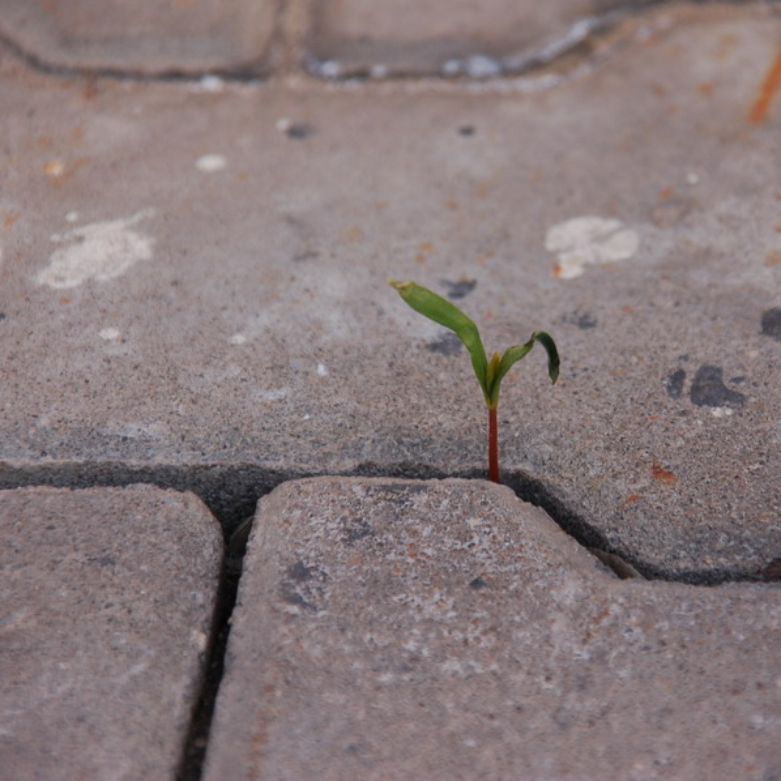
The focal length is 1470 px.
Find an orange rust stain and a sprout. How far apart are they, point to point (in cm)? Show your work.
Orange rust stain: pixel (773, 82), depth ≈ 34.2 cm
Sprout: pixel (477, 350), depth ≈ 23.5 cm
Gap in the image plane ≈ 9.3 cm
Depth gap = 34.2 − 23.5 = 10.7 cm
Distance = √(gap in the image plane² + depth gap²) = √(9.3² + 10.7²) = 14.2 cm
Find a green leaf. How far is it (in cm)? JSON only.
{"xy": [448, 321], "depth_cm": 23.1}
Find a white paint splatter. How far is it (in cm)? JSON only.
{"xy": [97, 252], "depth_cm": 29.4}
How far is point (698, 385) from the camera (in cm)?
26.8
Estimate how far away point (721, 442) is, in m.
0.259
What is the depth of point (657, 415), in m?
0.264
